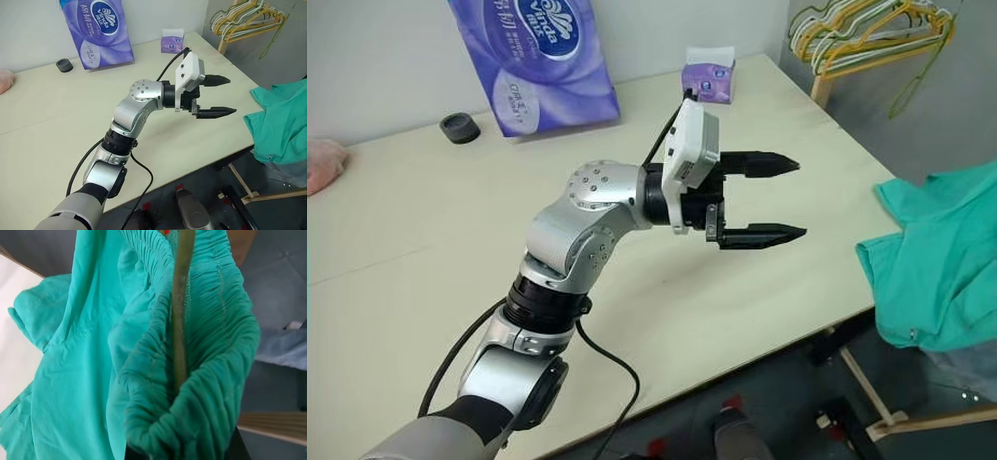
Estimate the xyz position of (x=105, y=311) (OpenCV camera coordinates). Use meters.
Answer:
(-0.047, -0.034, 0.196)

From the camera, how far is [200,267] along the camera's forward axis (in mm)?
105

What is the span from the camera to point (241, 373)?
2.86 inches

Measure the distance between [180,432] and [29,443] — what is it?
21.2cm

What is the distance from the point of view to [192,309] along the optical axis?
96 mm

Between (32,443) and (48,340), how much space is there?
111 mm

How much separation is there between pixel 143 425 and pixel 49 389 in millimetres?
168

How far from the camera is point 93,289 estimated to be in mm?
193

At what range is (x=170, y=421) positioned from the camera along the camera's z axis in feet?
0.209

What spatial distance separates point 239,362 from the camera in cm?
7.4

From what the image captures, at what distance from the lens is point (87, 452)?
0.592 feet

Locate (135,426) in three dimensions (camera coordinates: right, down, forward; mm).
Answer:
(-6, 29, 66)

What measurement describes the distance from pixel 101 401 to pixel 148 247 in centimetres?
14.3

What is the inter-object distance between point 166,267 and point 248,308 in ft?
0.156

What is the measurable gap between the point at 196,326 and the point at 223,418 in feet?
0.140

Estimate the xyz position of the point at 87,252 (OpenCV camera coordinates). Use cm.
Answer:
(-5.6, -8.1, 16.6)

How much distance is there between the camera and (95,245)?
0.166 meters

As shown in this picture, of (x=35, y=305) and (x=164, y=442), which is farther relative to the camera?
(x=35, y=305)

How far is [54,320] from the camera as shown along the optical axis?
0.218 meters

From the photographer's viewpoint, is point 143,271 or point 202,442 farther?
point 143,271

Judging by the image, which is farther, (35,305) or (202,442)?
(35,305)
